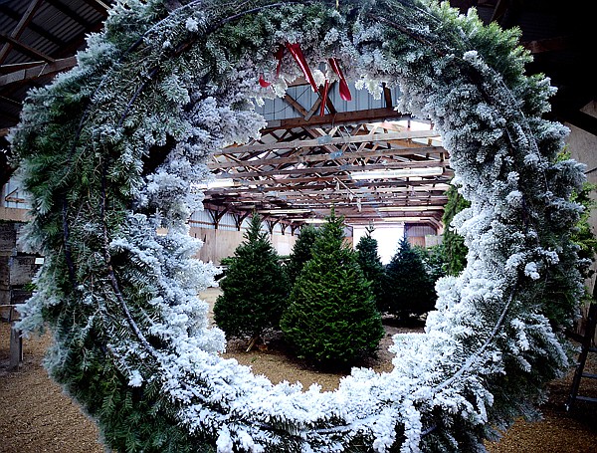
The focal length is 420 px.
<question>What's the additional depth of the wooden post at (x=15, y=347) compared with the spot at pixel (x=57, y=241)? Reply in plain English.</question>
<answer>The wooden post at (x=15, y=347) sits 285 centimeters further back.</answer>
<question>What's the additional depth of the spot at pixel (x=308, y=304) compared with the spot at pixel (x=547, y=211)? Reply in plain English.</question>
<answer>The spot at pixel (x=308, y=304) sits 292 centimeters further back.</answer>
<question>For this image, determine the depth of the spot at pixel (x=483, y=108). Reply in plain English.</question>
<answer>About 181 centimeters.</answer>
